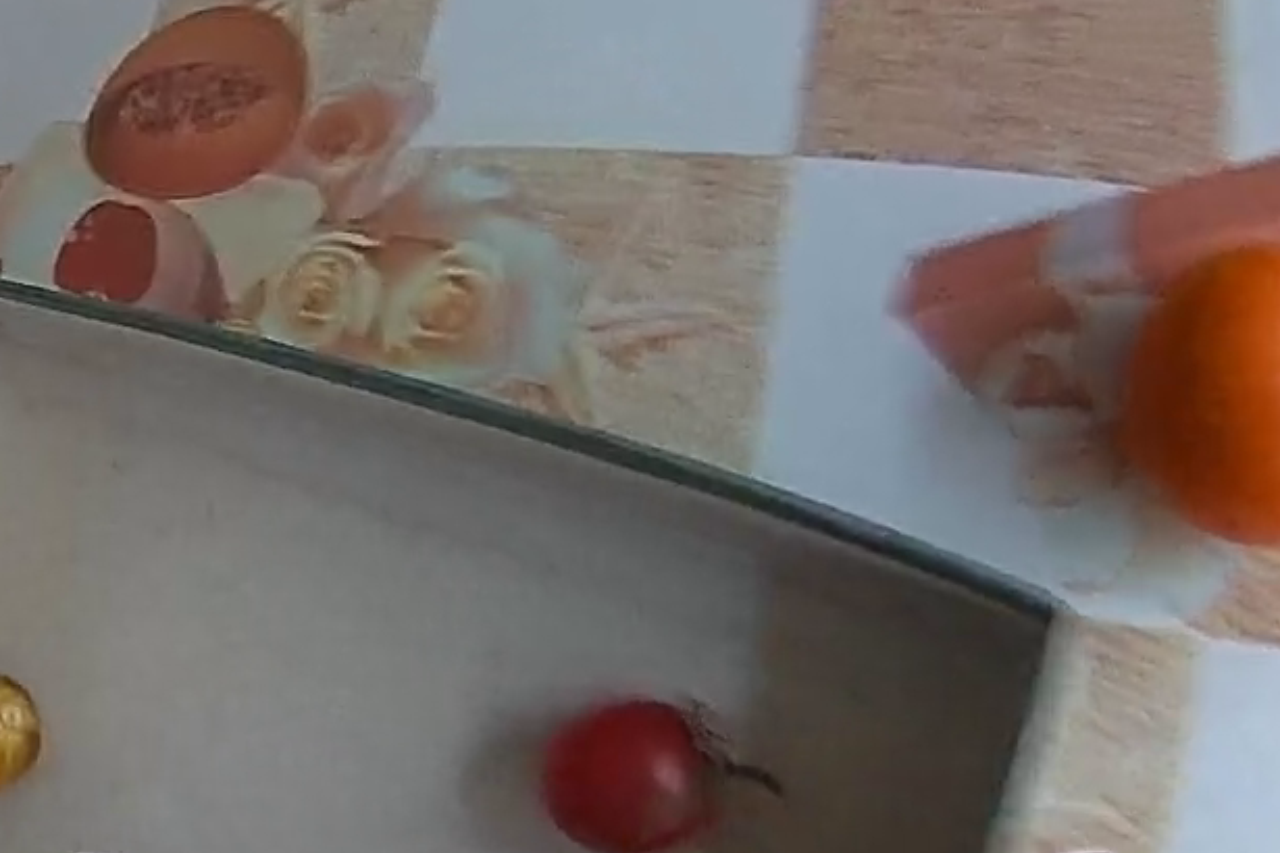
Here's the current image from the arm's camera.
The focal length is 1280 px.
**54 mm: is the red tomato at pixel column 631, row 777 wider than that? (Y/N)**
N

